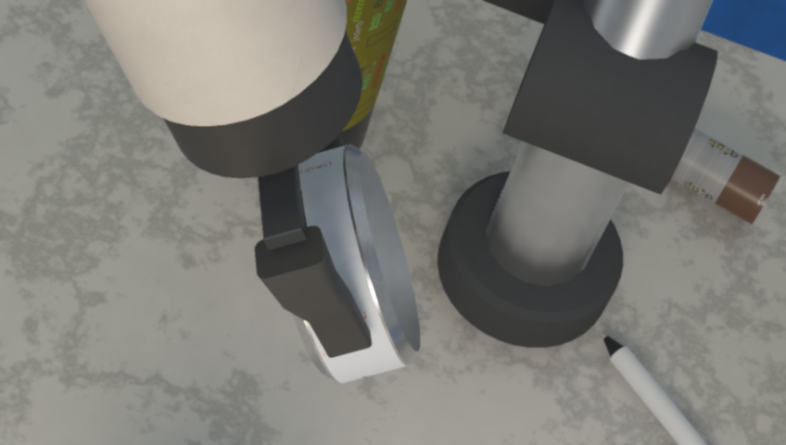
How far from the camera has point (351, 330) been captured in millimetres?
621

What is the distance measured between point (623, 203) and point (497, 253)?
120mm

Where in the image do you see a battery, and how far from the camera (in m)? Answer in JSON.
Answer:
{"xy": [725, 176], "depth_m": 1.045}

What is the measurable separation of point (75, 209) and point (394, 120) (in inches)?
7.72

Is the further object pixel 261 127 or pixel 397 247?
pixel 397 247

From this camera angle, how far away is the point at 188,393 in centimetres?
93.3

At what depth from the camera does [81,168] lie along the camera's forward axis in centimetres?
99.7

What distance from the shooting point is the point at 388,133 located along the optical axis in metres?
1.052

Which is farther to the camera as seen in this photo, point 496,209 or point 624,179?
point 496,209

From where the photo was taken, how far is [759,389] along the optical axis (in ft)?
3.291

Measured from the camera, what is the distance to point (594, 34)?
0.848 metres

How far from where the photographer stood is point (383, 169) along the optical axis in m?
1.037

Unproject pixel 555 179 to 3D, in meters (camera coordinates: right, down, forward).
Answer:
(0.081, -0.021, 0.898)

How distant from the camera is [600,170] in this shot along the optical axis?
2.859 ft

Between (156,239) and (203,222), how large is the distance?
0.094ft

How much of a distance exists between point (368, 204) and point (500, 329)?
338 millimetres

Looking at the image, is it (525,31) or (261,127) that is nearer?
(261,127)

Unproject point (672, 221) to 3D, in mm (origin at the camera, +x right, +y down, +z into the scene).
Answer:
(163, -1, 1057)
